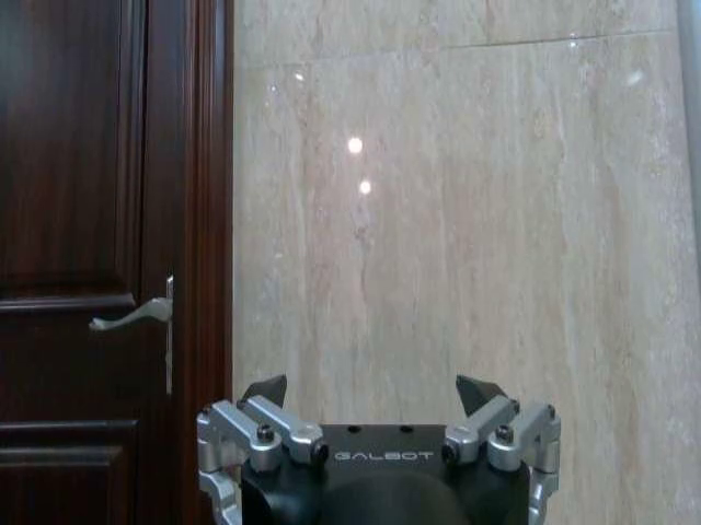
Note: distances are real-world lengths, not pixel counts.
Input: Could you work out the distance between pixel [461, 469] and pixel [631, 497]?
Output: About 13.9 in
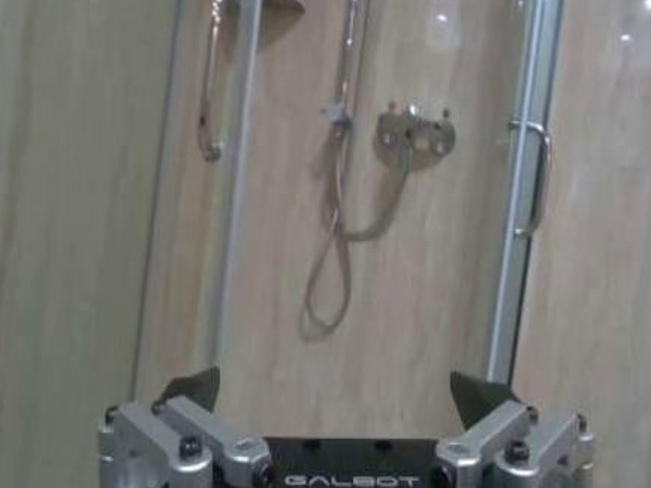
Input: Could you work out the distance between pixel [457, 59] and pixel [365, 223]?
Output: About 15.3 in
